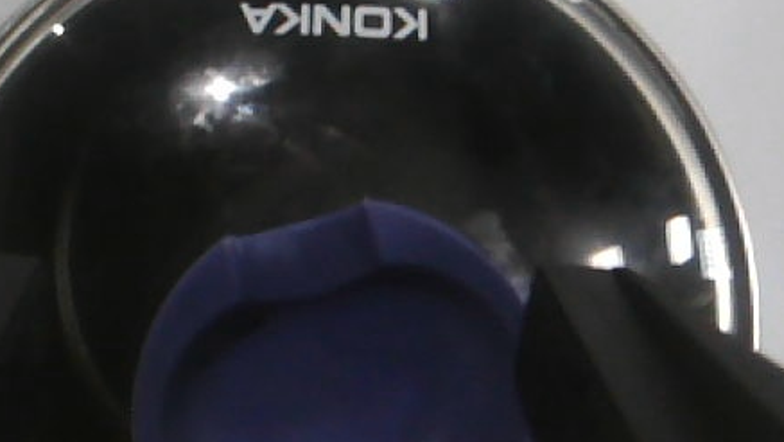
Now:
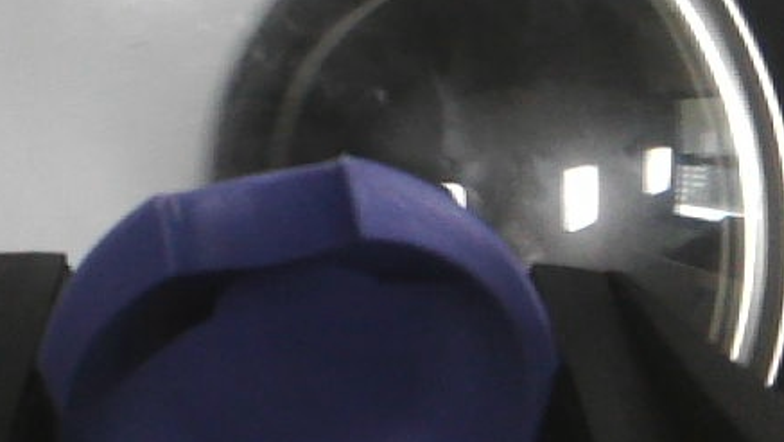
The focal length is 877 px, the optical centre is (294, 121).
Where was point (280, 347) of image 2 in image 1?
moved
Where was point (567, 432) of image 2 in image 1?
on the gripper
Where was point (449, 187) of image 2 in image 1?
hidden
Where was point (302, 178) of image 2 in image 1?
on the gripper
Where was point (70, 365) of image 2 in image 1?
on the gripper
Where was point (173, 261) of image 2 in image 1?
on the gripper
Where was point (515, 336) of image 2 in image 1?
on the gripper
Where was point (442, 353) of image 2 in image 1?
on the gripper
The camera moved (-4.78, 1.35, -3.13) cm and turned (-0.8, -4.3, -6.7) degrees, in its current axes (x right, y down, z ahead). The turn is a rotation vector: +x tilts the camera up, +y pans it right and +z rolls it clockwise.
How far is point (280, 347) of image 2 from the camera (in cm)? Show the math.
In image 1: it moved, so can't triangulate
Depth ≈ 9.1 cm
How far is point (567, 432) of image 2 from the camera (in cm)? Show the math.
In image 1: it moves with the camera, so can't triangulate
Depth ≈ 8.8 cm
